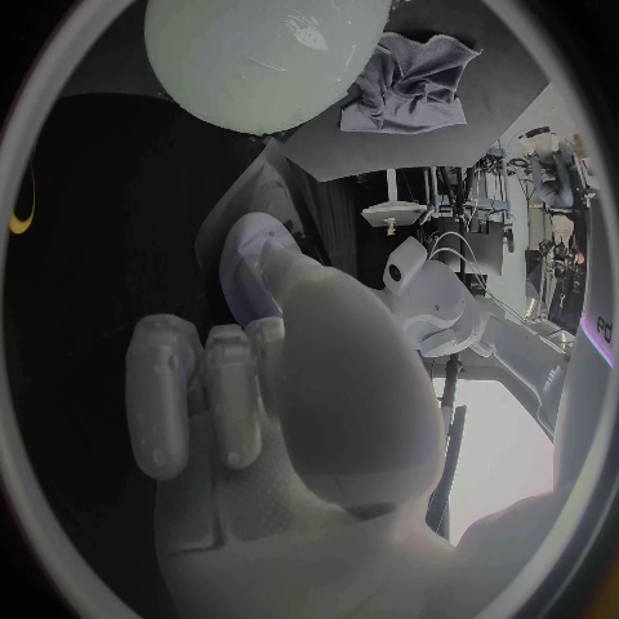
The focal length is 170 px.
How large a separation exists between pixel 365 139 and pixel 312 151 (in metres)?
0.150

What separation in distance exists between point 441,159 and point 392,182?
1.087 metres

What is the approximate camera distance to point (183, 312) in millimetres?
509

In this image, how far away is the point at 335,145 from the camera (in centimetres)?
38.7

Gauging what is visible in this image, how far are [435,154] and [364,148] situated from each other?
22.8 centimetres

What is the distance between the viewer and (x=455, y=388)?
17.59 inches

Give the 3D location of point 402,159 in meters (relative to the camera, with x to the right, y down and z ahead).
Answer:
(0.314, -0.385, 0.423)

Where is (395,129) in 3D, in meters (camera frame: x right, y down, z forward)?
(0.201, -0.320, 0.275)

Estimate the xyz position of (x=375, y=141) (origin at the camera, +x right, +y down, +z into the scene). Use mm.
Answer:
(189, -358, 356)

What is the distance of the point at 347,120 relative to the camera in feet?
0.908

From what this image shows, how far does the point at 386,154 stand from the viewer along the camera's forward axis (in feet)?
1.344

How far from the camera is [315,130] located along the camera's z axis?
0.328 meters

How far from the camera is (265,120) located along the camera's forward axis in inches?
3.39

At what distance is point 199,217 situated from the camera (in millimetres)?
525

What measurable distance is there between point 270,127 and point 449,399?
2.321ft

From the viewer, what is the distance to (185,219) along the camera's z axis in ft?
1.567
